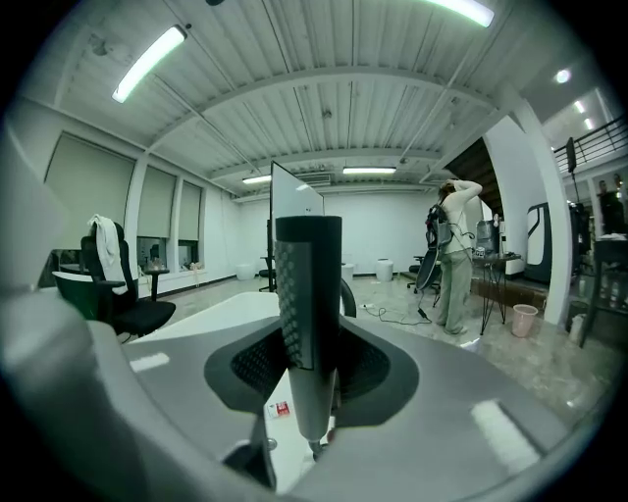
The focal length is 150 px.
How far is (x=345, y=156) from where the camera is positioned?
8.782 ft

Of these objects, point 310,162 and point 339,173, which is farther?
point 339,173

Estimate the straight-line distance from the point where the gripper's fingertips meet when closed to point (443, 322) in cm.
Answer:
194.3

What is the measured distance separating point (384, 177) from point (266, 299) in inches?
168.24

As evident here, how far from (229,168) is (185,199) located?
4.318 feet

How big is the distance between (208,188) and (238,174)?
1040mm

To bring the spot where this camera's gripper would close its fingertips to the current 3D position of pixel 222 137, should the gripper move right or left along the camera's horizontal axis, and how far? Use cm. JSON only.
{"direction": "left", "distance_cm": 153.2}

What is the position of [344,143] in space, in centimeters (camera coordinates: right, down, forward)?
(59.0, -198.1, 252.3)

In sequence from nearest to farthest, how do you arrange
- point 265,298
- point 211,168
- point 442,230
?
point 265,298, point 442,230, point 211,168

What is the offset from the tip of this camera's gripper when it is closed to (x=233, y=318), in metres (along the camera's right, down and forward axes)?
(-0.521, 0.419, 0.730)

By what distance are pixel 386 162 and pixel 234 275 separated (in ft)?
17.214

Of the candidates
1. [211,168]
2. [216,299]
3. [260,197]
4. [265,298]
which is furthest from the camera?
[260,197]

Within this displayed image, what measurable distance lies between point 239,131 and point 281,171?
167.3 cm

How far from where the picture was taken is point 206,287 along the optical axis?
10.113ft

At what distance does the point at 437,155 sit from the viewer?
2363mm

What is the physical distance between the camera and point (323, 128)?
214.0 cm

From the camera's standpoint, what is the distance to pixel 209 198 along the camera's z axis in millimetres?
3403

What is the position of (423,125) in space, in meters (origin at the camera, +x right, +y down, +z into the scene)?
(1.658, -1.823, 1.577)

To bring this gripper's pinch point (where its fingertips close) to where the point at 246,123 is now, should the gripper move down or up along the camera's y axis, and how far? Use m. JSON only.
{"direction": "up", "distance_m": 2.016}

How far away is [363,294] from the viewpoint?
258.1 cm

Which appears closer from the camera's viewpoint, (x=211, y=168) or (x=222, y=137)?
(x=222, y=137)

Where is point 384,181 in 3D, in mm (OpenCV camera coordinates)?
(1991, -1823, 3830)

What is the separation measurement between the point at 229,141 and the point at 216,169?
1.270 meters

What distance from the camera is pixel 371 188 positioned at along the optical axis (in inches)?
150.27

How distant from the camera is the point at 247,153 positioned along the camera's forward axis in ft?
8.687

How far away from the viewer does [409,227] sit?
3830 millimetres
